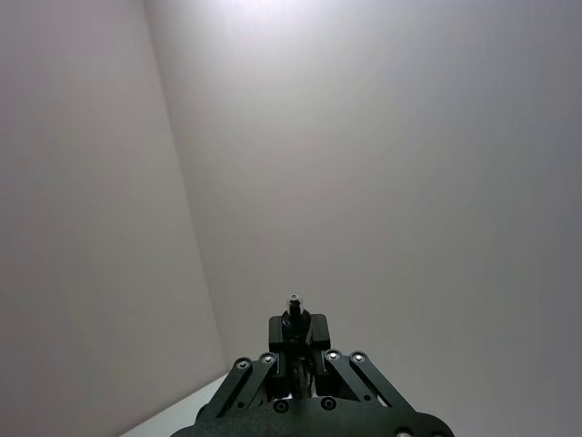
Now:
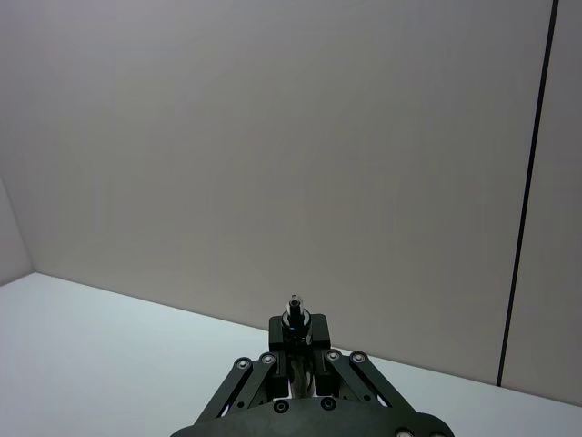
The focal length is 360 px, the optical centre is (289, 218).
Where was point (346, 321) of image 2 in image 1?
out of view
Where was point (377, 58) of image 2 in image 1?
[540, 213]
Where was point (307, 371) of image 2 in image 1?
moved
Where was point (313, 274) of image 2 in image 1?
[497, 406]
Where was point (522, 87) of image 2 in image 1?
out of view
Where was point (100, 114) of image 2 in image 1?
[287, 256]
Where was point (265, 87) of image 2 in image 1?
[430, 237]
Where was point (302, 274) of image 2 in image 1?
[485, 405]
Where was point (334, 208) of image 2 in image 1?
[512, 342]
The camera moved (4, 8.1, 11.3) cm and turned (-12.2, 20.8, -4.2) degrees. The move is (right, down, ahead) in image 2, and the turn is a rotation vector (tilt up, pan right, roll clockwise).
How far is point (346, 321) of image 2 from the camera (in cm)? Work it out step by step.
Match in image 1: out of view, so can't triangulate
Estimated depth ≈ 50.6 cm
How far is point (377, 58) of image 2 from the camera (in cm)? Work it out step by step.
Match in image 1: (540, 213)
Lens distortion: small
With the camera's turn undone = (540, 213) rotated by (12.2, -20.8, 4.2) degrees = (384, 153)
Disparity in y = 153 - 58 = 95 px
Pixels from centre = 153 - 218 = -65 px
Depth = (focal length · move down - pixels from centre · move ahead) / disparity = (360 · 8.1 - (-65) · 11.3) / 95 = (2916 - (-734.5)) / 95 = 3650.5 / 95 = 38.4 cm
